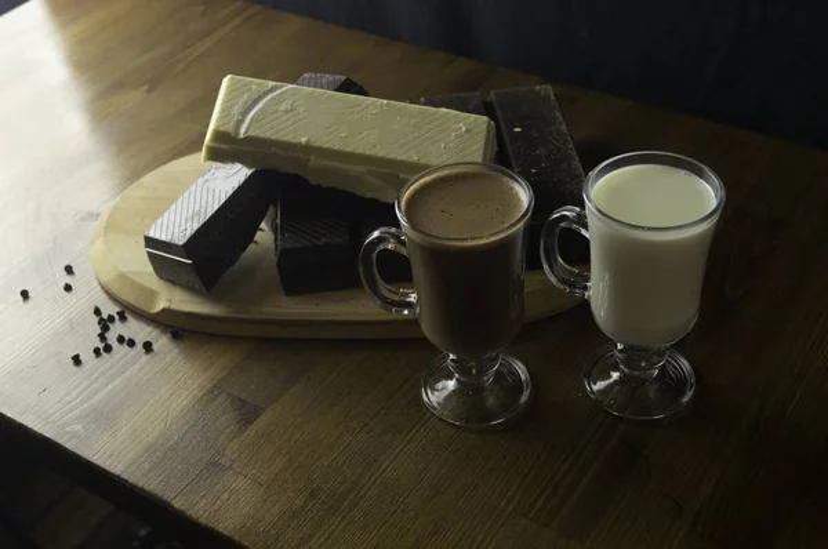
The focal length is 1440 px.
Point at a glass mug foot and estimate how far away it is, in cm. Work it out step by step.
Position in the image: (641, 388)
Edges: (584, 382), (694, 391)
Span in pixels = sqrt((694 - 584)**2 + (391 - 382)**2) = 110 px
Real span ~ 6.3 cm
Distance from the camera = focal length * real span / span in pixels = 1440 * 6.3 / 110 = 82.5 cm
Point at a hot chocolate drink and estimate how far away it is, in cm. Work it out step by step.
Position in the image: (467, 257)
Edges: (462, 166), (475, 356)
Span in pixels = sqrt((475 - 462)**2 + (356 - 166)**2) = 190 px
Real span ~ 10.4 cm
Distance from the camera = focal length * real span / span in pixels = 1440 * 10.4 / 190 = 78.8 cm
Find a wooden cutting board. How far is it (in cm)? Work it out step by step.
Position in the image: (244, 282)
Edges: (91, 248), (576, 302)
Span in pixels = sqrt((576 - 91)**2 + (302 - 248)**2) = 488 px
Real span ~ 30.5 cm
Distance from the camera = focal length * real span / span in pixels = 1440 * 30.5 / 488 = 90.0 cm
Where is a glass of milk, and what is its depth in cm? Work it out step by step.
Position in the image: (641, 273)
Edges: (635, 417), (646, 152)
Span in pixels = sqrt((646 - 635)**2 + (417 - 152)**2) = 265 px
Real span ~ 14.4 cm
Distance from the camera = focal length * real span / span in pixels = 1440 * 14.4 / 265 = 78.2 cm
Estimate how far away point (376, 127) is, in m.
0.901
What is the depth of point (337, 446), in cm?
80.8
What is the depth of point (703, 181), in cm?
78.0
